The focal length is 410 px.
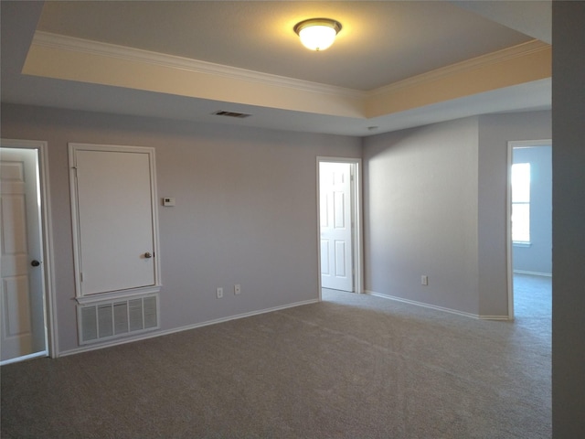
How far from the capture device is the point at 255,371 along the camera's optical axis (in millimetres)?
3443

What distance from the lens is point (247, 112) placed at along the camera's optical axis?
13.7ft

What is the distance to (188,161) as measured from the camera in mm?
4578

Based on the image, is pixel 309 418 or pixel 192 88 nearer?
pixel 309 418

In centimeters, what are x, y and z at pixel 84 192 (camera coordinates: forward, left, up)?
(397, 202, 26)

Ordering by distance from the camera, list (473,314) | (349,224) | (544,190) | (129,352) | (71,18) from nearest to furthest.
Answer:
(71,18) < (129,352) < (473,314) < (349,224) < (544,190)

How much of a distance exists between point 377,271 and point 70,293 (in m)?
3.93

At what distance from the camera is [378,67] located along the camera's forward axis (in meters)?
3.71

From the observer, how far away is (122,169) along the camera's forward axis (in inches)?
164

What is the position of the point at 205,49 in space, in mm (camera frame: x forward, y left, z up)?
(3229, 688, 1336)

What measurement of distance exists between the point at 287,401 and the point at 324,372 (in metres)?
0.56

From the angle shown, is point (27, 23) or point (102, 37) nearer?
point (27, 23)

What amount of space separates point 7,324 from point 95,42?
280 cm

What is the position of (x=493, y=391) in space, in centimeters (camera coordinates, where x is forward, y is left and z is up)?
(299, -147, -126)

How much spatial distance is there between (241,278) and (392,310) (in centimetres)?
194

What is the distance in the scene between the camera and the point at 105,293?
412 centimetres

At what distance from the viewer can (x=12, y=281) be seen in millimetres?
3947

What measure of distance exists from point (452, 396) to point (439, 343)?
1.09m

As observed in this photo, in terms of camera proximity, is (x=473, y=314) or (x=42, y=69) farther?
(x=473, y=314)

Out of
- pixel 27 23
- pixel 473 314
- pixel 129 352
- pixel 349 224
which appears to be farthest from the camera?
pixel 349 224

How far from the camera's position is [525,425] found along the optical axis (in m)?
2.56

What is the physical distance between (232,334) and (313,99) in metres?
2.64

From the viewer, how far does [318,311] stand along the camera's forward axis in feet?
17.1
